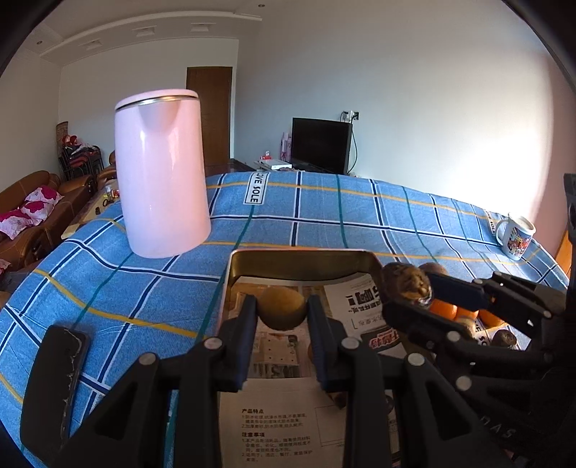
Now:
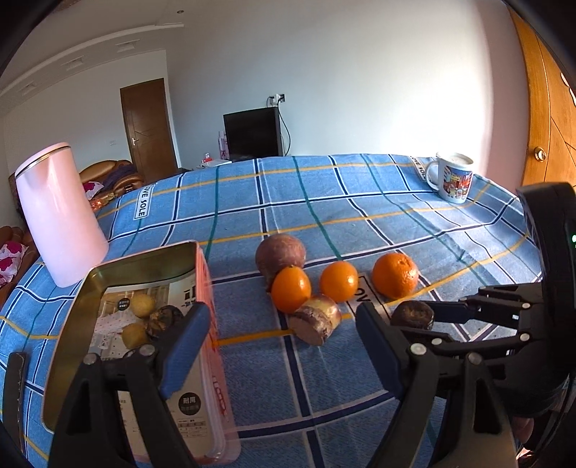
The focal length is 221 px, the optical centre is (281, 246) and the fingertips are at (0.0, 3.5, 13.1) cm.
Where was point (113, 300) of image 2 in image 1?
[250, 292]
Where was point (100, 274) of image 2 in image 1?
[242, 259]
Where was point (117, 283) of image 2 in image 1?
[255, 273]
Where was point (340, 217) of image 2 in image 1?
[444, 255]
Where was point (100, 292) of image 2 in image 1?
[233, 280]
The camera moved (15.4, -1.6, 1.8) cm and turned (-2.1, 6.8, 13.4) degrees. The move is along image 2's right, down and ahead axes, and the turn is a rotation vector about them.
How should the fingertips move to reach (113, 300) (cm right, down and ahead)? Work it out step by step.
In image 1: (250, 292)
Lens distortion: too large to triangulate
Depth by eye ≈ 19.9 cm
Right of the camera ≈ -20.0 cm
Down from the camera ≈ 6.4 cm
From the fingertips = (right, down, depth) - fingertips = (-20.0, 6.4, 19.9) - (0.0, 3.5, 13.1) = (-20.0, 2.9, 6.8) cm
If I closed now, would that point be between the fingertips? no
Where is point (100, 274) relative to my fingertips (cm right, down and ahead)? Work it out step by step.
In image 1: (242, 259)
Lens distortion: too large to triangulate
Depth by eye ≈ 19.6 cm
Right of the camera ≈ -21.8 cm
Down from the camera ≈ 3.4 cm
From the fingertips = (right, down, depth) - fingertips = (-21.8, 3.4, 19.6) - (0.0, 3.5, 13.1) = (-21.8, -0.1, 6.5) cm
If I closed now, would that point be between the fingertips? no
